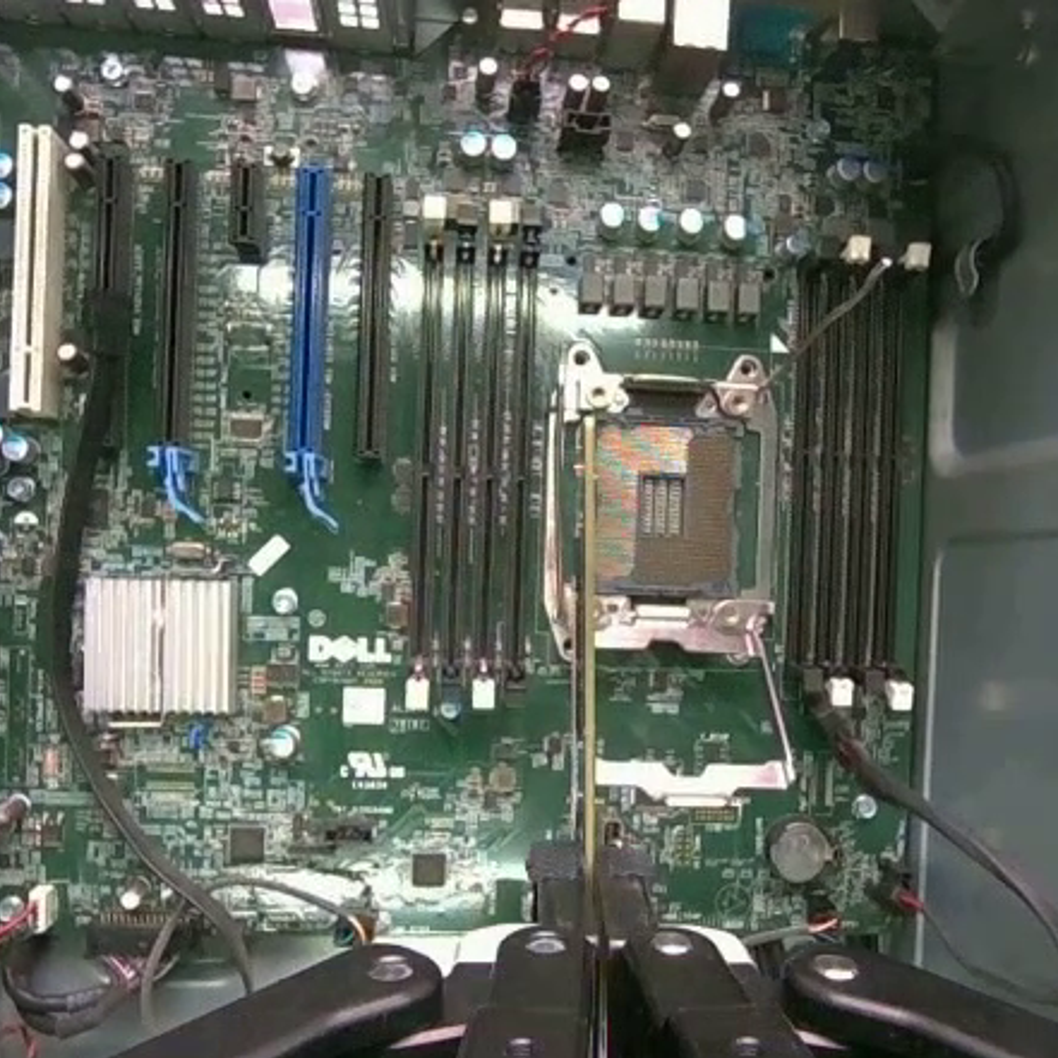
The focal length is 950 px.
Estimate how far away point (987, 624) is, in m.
0.29
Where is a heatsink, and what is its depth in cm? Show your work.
Pixel: (164, 636)
Endpoints: (85, 646), (236, 646)
Size in pixels = 236 - 85 = 151 px
Physical size ~ 4.6 cm
Depth = focal length * physical size / size in pixels = 950 * 4.6 / 151 = 28.9 cm
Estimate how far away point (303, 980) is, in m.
0.10
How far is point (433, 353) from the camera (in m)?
0.30
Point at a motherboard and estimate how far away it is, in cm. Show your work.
Pixel: (500, 505)
Endpoints: (429, 932), (433, 49)
Size in pixels = sqrt((433 - 429)**2 + (932 - 49)**2) = 883 px
Physical size ~ 28.8 cm
Depth = focal length * physical size / size in pixels = 950 * 28.8 / 883 = 31.0 cm
